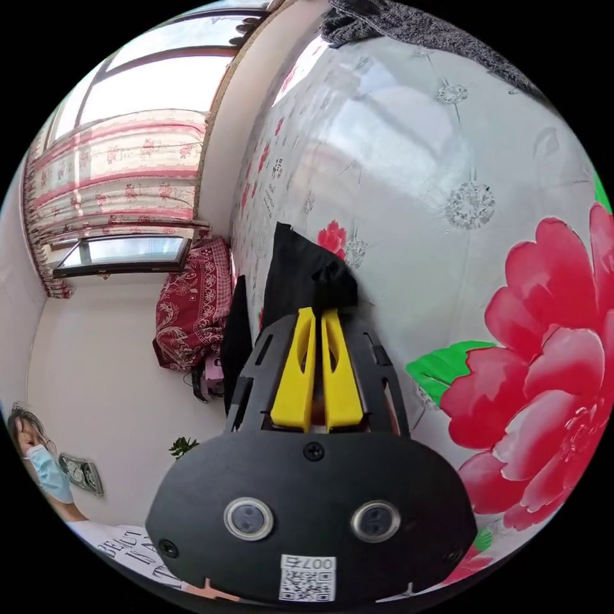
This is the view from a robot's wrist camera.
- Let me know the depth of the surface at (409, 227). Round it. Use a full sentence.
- Relative to the camera, the surface at (409, 227) sits at a depth of 4 inches.
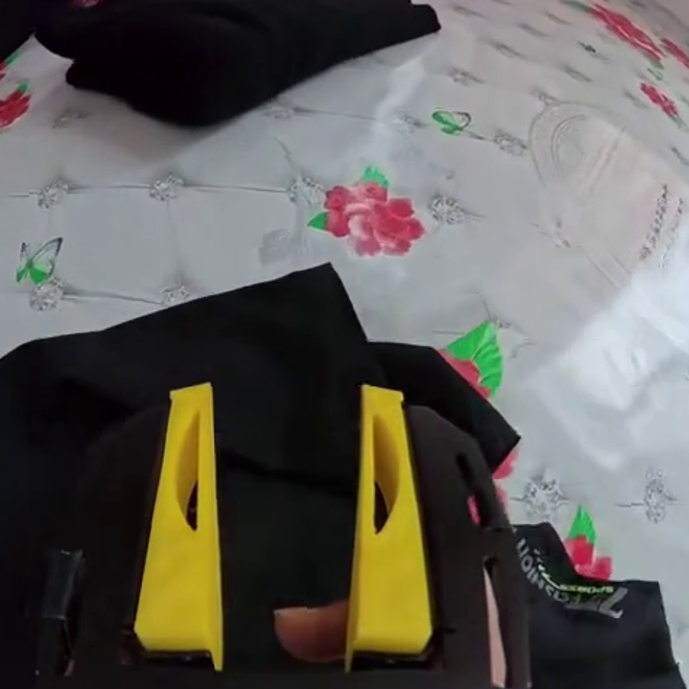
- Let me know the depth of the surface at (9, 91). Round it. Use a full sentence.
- Relative to the camera, the surface at (9, 91) sits at a depth of 14 inches.
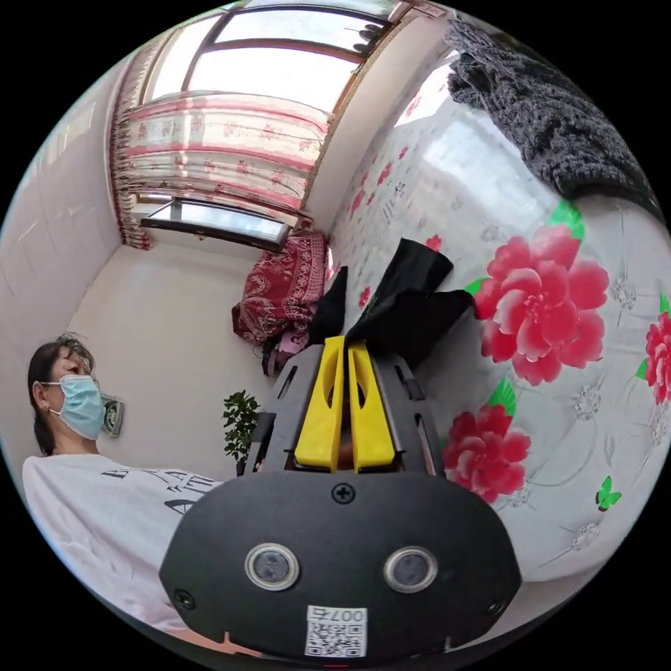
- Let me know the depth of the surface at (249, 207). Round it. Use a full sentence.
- Relative to the camera, the surface at (249, 207) sits at a depth of 54 inches.
